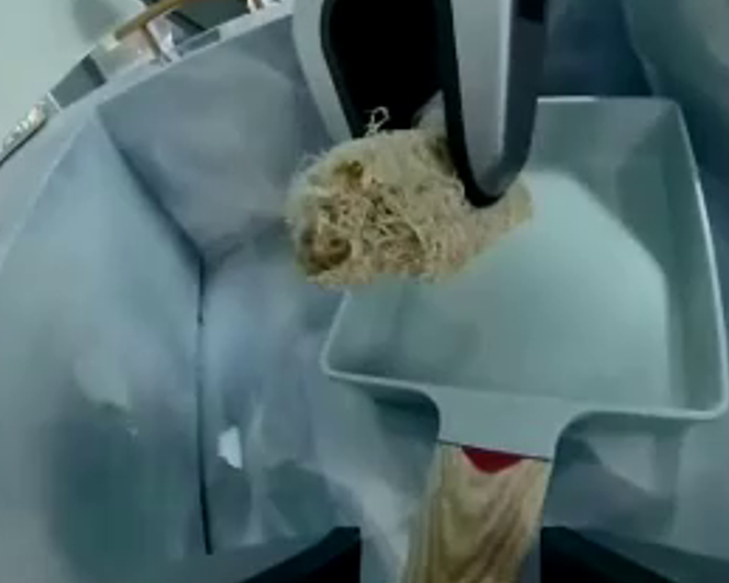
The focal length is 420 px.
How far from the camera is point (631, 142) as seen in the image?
0.731ft

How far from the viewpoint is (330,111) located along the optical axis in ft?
0.570

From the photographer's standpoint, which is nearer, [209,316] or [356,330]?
[356,330]

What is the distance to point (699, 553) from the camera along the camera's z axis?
0.108m

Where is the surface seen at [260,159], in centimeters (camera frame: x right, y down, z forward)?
(-7.0, -8.7, 28.2)

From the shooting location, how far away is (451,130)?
13.4 centimetres

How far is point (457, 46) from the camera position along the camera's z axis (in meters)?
0.121

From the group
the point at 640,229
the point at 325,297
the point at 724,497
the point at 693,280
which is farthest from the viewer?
the point at 325,297

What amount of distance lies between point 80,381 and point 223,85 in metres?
0.178

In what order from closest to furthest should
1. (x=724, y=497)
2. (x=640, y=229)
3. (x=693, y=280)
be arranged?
1. (x=724, y=497)
2. (x=693, y=280)
3. (x=640, y=229)

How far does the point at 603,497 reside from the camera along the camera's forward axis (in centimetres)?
13.6

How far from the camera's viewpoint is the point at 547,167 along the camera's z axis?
24.9cm

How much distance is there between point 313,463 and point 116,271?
0.137 m

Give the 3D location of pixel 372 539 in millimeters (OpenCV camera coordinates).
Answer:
(0, 104, 163)

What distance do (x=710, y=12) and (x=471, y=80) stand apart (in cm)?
17.0

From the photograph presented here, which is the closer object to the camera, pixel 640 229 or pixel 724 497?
pixel 724 497

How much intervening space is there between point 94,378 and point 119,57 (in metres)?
1.194

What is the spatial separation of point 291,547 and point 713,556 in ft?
0.571

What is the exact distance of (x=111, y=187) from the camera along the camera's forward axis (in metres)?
0.230

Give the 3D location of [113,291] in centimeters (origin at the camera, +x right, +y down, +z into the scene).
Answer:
(-12.3, -0.1, 20.2)

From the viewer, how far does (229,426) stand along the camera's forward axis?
0.223m

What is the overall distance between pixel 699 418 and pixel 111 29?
142.5 cm
